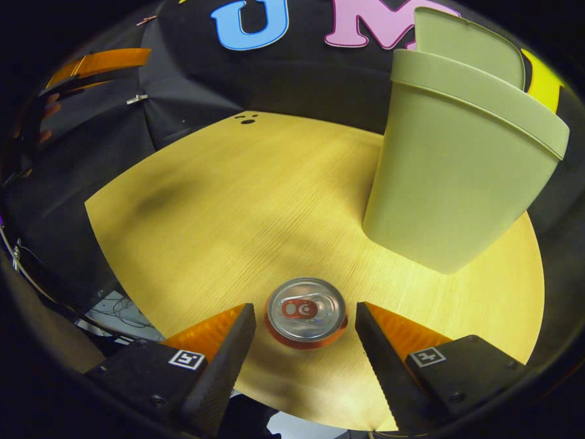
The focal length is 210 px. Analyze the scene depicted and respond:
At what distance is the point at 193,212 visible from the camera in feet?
1.11

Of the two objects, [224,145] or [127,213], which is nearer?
[127,213]

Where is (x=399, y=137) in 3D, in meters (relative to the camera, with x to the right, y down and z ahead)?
(0.101, -0.089, 0.166)

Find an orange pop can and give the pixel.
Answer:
(305, 312)

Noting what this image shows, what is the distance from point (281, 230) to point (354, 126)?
51.7 centimetres

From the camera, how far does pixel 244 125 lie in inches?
25.32

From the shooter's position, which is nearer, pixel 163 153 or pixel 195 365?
pixel 195 365

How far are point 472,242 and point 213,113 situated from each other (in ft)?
3.24

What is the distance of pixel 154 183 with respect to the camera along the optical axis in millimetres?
421

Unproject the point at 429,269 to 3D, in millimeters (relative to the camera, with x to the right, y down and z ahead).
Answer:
(189, 78, 237)

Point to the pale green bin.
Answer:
(458, 169)

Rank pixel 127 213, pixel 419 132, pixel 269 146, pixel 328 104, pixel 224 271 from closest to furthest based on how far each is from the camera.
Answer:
pixel 419 132, pixel 224 271, pixel 127 213, pixel 269 146, pixel 328 104

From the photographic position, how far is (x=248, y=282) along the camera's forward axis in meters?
0.24

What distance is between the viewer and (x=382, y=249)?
0.27m

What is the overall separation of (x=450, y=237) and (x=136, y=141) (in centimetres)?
94.6

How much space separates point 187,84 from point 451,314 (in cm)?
111.2

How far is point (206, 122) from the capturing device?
79.0 centimetres

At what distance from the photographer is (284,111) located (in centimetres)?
68.7

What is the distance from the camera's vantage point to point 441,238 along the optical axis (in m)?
0.20

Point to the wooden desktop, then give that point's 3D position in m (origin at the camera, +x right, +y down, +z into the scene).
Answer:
(250, 201), at (-0.072, -0.035, 0.355)
